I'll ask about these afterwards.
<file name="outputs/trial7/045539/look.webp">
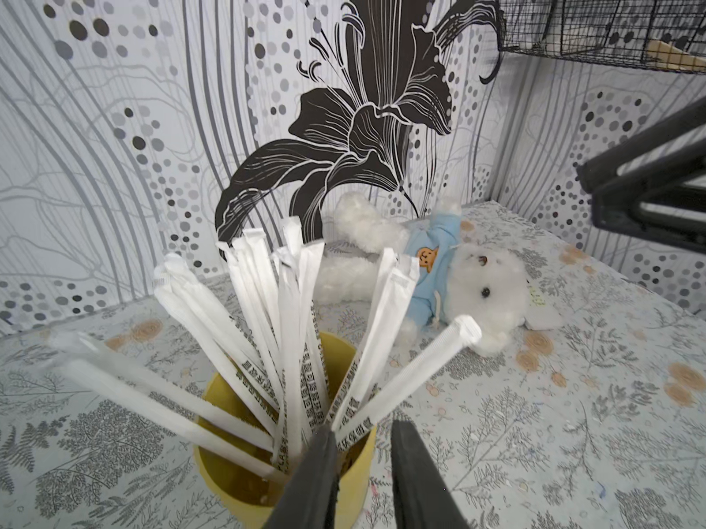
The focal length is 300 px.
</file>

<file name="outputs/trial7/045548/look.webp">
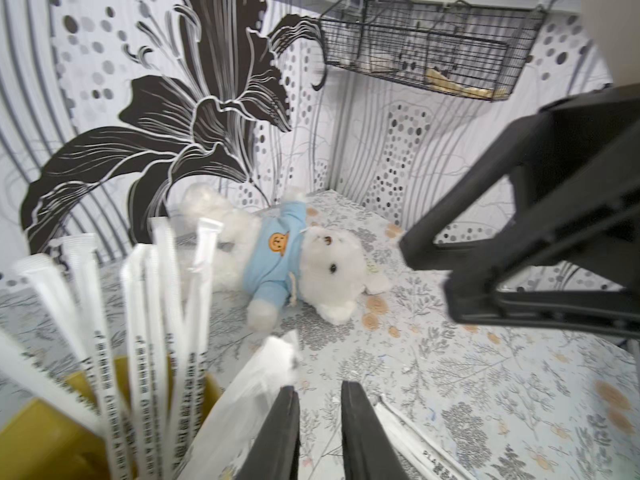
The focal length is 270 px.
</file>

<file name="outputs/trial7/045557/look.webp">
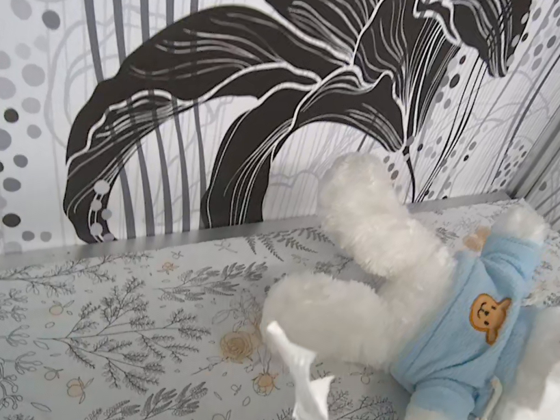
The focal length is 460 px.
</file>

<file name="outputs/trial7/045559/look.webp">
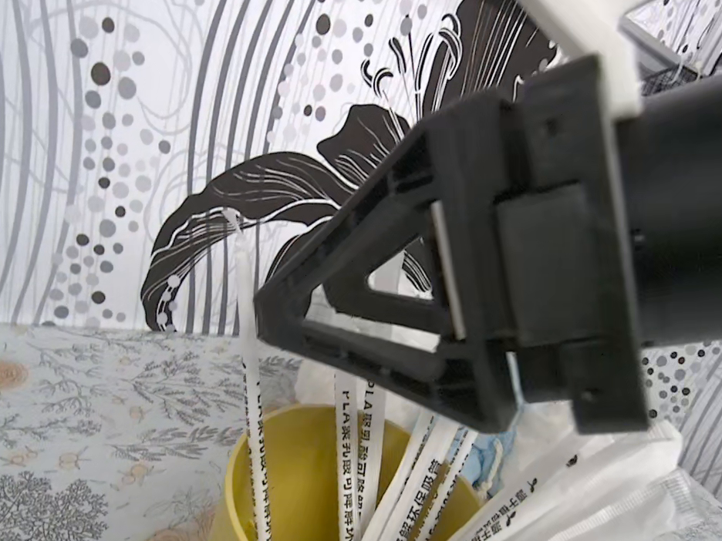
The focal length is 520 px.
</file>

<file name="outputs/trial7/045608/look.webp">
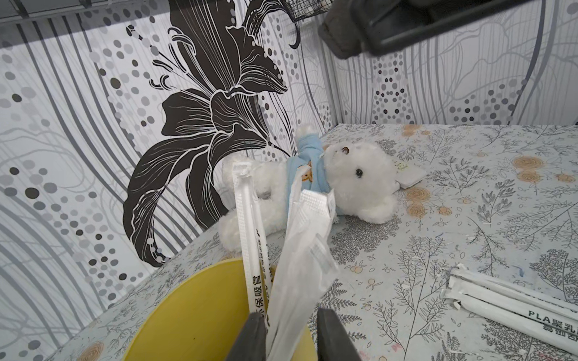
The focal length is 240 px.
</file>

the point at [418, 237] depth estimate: 35.4 cm
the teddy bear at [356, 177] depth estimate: 37.2 cm
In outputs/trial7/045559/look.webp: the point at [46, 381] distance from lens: 41.3 cm
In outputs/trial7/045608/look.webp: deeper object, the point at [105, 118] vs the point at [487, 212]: The point at [105, 118]
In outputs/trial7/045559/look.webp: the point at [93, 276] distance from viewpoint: 51.3 cm
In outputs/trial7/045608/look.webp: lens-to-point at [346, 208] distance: 38.7 cm
